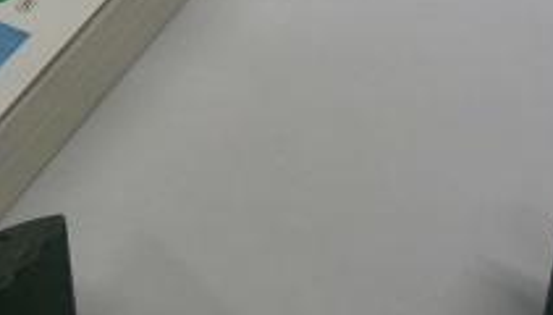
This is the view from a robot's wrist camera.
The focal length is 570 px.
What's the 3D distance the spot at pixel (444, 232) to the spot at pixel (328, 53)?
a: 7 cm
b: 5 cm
b

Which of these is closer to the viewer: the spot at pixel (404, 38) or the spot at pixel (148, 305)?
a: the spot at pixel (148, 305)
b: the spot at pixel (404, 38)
a

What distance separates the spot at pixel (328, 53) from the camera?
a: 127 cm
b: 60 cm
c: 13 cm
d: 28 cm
c

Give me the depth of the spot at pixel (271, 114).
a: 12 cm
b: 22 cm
a

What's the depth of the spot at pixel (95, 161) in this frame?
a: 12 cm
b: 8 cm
a

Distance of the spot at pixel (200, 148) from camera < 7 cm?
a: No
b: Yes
a

